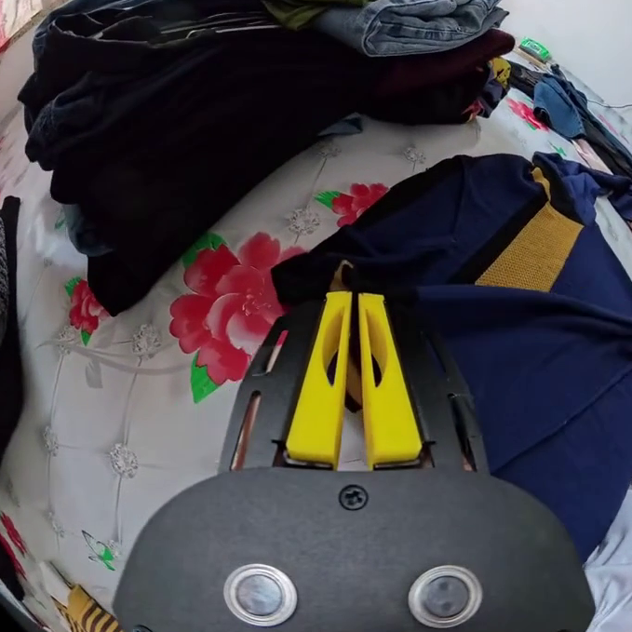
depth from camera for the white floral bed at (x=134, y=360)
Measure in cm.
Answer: 20.4
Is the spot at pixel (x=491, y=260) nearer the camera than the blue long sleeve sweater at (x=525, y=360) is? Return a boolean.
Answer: False
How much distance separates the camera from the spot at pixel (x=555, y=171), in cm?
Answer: 25.5
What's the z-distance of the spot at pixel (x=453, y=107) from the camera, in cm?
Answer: 24.9
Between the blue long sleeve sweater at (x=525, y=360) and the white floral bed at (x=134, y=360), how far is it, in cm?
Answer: 35.3
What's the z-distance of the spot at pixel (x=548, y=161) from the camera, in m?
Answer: 0.262
